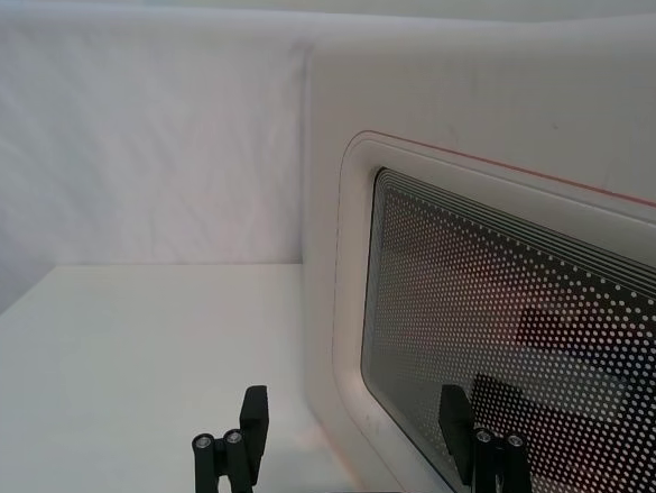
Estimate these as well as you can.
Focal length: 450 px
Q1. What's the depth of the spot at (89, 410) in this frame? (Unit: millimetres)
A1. 340 millimetres

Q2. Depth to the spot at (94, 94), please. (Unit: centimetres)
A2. 48.8 centimetres

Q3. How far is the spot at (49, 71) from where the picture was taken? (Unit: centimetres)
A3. 47.3 centimetres

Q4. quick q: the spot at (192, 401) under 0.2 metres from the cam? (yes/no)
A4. No

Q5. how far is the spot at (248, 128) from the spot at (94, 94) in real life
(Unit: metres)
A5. 0.170 metres

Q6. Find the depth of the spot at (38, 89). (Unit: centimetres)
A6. 47.9 centimetres

